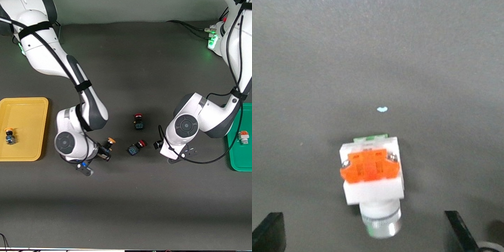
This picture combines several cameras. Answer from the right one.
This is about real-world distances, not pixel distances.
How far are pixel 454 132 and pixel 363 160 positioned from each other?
66mm

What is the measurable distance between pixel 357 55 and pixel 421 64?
41 mm

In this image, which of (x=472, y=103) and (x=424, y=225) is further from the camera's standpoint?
(x=424, y=225)

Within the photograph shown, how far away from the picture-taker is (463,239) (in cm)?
11.8

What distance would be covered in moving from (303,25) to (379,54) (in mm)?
51

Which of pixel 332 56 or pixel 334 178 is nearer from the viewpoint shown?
pixel 332 56

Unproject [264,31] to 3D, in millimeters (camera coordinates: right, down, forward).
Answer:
(-72, -60, 176)

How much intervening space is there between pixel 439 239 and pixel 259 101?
168 mm

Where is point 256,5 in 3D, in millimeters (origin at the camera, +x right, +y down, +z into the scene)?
(-76, -75, 171)

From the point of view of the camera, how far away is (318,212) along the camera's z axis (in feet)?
0.695

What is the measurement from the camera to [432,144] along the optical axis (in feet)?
0.626

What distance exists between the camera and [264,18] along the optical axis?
17.3 cm

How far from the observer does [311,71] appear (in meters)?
0.181

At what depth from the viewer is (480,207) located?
0.665 feet

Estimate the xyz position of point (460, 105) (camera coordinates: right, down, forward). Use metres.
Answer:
(0.055, -0.013, 0.182)

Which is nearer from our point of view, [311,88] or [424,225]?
[311,88]

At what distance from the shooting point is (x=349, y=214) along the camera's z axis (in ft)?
0.693

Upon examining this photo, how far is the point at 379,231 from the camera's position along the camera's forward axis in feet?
0.603

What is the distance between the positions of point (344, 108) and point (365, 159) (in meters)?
0.040

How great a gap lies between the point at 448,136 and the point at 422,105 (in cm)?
2.9

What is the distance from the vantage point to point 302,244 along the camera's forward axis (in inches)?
8.71
